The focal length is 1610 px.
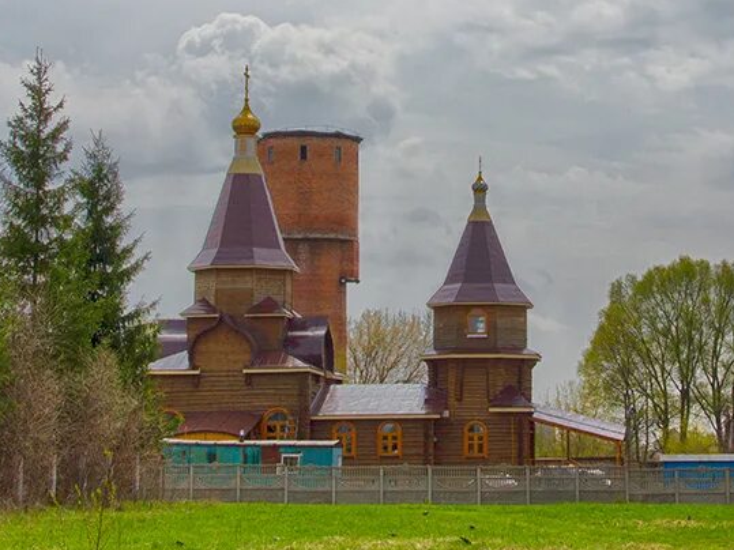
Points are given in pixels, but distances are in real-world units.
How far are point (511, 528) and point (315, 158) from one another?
43888mm

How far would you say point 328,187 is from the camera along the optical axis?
248 feet

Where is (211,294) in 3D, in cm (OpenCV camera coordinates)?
(-596, 74, 6291)

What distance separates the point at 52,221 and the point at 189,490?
9066mm

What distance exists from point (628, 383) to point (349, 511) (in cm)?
3282

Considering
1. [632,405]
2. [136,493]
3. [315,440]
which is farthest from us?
[632,405]

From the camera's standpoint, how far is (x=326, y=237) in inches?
2940

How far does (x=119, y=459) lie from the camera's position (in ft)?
143

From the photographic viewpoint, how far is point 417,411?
59.9 m

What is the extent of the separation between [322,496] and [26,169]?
12969 millimetres

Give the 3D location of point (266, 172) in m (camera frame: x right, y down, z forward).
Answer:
(-4.73, -4.87, 76.40)

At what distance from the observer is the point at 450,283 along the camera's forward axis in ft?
201

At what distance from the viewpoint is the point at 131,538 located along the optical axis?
91.2 feet

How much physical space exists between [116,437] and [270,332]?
19610mm

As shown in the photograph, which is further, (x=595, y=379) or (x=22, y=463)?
(x=595, y=379)

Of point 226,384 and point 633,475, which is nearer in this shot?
point 633,475

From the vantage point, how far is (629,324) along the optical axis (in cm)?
7196

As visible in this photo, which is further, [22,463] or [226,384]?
[226,384]

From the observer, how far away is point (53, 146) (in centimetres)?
4539

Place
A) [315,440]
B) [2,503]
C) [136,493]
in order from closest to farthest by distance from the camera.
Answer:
[2,503], [136,493], [315,440]

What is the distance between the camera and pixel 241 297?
205 ft

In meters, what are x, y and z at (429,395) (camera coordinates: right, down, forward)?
(2.37, 4.50, 60.73)

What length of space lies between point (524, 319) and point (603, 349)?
41.8 feet
